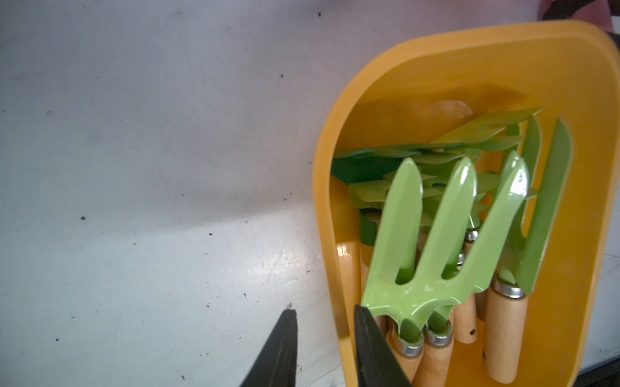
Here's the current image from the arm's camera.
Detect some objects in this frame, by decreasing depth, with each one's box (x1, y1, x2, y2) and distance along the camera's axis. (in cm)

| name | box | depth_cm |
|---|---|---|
| green garden trowel | [483, 120, 573, 383] | 13.9 |
| green garden fork | [362, 152, 529, 382] | 11.9 |

